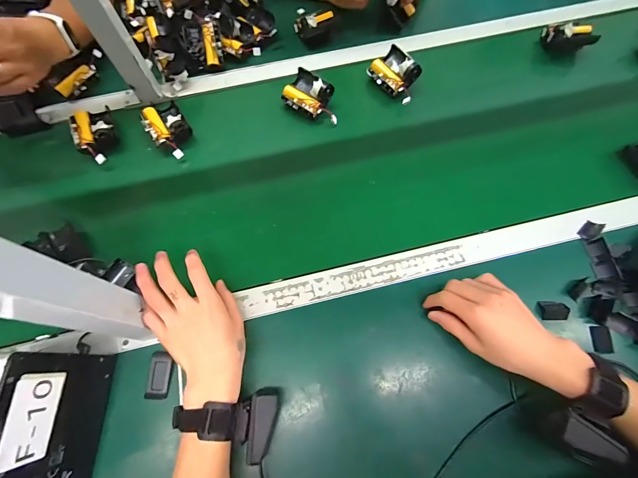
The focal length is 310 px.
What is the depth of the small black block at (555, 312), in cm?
41.4
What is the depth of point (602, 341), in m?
0.399
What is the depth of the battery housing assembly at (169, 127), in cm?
54.0
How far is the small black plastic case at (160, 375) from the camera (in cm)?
39.6
